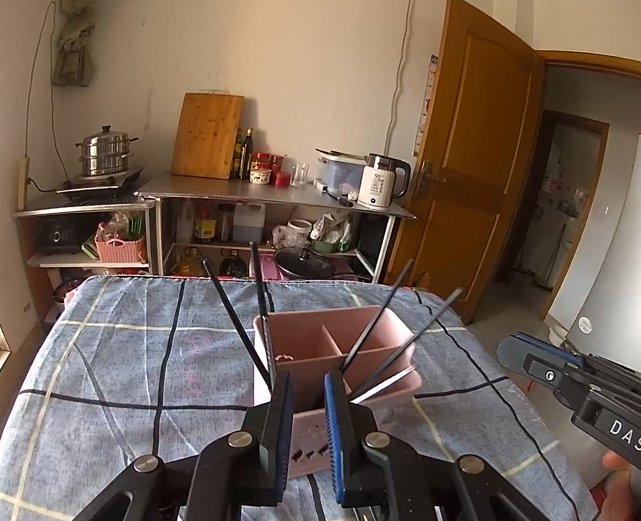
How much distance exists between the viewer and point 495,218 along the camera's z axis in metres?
1.630

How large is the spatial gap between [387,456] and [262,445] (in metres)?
0.034

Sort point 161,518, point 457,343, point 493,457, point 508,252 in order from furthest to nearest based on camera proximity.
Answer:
point 508,252, point 457,343, point 493,457, point 161,518

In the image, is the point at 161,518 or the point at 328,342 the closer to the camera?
the point at 161,518

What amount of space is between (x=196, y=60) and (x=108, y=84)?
0.488 meters

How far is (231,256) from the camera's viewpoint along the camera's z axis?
5.361 feet

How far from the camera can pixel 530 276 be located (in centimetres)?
306.0

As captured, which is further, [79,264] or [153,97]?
[153,97]

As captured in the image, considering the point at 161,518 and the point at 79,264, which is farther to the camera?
the point at 79,264

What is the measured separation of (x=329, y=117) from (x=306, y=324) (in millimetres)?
1493

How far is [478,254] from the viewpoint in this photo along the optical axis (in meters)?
1.719

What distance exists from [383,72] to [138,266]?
1588mm

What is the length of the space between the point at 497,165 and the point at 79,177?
2082 millimetres

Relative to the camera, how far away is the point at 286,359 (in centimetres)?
29.5

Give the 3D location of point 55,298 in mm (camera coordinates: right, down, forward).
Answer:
(-1345, 139, 1128)

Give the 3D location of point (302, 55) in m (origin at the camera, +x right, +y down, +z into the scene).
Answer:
(-0.082, -1.090, 1.359)

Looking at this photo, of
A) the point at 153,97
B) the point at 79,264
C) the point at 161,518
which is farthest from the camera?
the point at 153,97

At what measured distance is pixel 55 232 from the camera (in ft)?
3.414

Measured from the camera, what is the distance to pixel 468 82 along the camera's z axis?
4.030 feet

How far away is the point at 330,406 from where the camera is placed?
0.300 feet

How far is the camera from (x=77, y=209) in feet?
3.071

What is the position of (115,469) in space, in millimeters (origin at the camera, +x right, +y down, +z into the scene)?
(-208, 201, 203)

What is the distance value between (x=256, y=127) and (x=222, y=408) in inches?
57.50
